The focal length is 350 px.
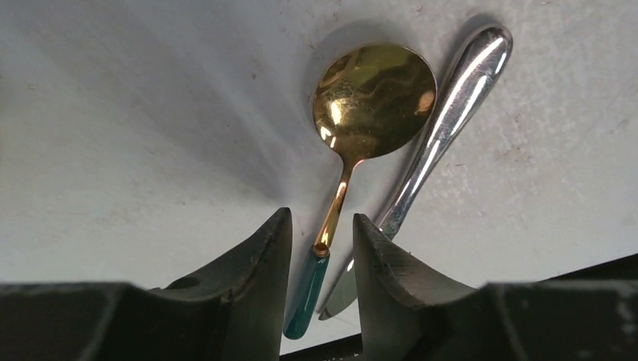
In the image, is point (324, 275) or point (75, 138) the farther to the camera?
point (324, 275)

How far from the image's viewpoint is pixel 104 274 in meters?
0.194

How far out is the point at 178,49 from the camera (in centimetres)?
11.0

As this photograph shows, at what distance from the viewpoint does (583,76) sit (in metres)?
0.115

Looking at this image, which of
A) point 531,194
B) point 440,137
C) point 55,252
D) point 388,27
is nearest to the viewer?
point 388,27

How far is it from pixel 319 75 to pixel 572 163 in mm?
111

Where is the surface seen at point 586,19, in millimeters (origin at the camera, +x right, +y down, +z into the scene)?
(82, -49, 103)

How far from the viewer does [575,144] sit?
134 millimetres

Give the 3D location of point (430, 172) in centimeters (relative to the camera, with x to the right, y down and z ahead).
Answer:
(4.6, -0.3, 14.1)

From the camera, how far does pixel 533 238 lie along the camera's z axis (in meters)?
0.172

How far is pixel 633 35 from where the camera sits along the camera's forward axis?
10.6cm

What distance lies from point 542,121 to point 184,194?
14.8 cm

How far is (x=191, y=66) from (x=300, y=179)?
0.060 metres

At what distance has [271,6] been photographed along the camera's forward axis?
10.1 cm

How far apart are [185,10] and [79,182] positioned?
0.306 feet

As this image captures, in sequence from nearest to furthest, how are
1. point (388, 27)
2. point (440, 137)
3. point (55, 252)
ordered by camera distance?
point (388, 27) < point (440, 137) < point (55, 252)

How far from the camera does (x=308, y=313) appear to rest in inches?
7.82

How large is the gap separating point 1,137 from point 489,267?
0.764 ft

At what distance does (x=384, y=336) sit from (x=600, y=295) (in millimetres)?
45

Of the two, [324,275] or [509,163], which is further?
[324,275]

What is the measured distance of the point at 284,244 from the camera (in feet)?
0.422

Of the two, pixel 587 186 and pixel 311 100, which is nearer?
pixel 311 100

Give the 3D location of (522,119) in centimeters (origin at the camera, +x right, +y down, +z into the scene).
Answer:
(7.6, -2.3, 12.6)
